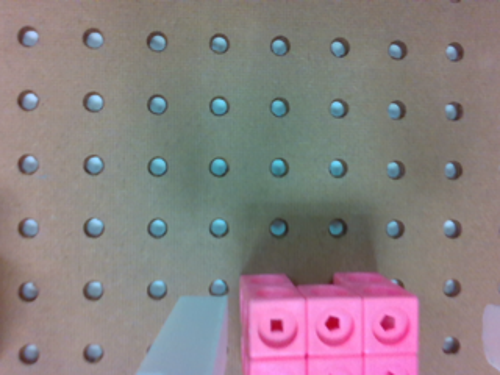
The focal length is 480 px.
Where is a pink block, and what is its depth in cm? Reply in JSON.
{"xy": [333, 308], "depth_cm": 16.5}
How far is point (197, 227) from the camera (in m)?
0.200
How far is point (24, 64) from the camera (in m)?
0.193
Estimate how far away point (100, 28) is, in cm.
19.5
